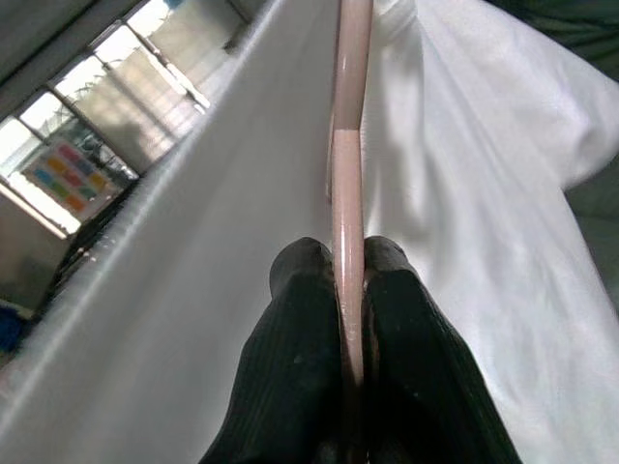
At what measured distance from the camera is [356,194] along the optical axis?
0.08m

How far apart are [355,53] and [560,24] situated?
3.612 feet

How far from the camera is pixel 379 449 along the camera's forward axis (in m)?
0.06

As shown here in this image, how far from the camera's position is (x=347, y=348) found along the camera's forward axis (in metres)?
0.07

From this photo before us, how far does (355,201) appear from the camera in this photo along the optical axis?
0.08 m

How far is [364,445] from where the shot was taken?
0.07 meters

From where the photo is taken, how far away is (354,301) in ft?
0.23

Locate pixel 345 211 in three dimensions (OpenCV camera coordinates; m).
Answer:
(0.007, -0.003, 0.080)

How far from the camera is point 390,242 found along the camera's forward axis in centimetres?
8.7

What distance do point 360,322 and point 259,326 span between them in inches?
0.72

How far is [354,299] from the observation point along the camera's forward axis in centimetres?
7.1

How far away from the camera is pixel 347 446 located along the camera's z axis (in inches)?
2.62

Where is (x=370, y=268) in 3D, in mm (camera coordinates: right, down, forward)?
(12, 8, 75)

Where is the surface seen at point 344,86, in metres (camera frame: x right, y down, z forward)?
(0.007, -0.029, 0.081)

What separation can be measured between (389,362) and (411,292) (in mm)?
14
